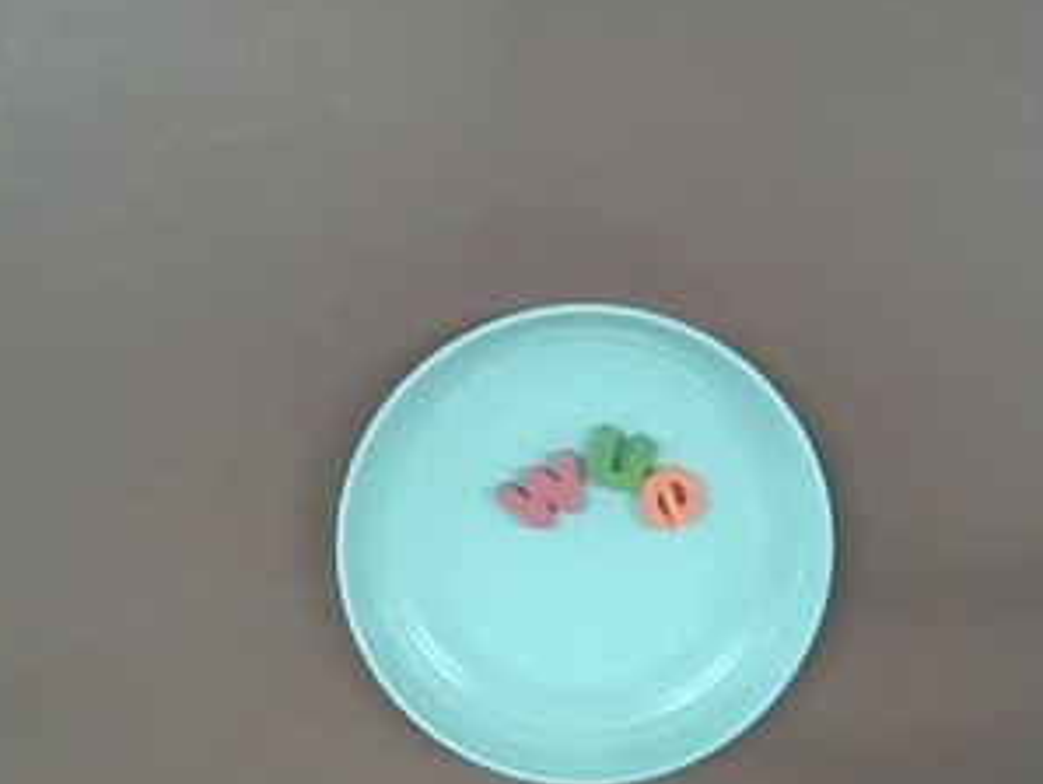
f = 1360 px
Along the camera's viewing axis, the blue plate is 573 millimetres out.
The breadth of the blue plate is about 201 millimetres.
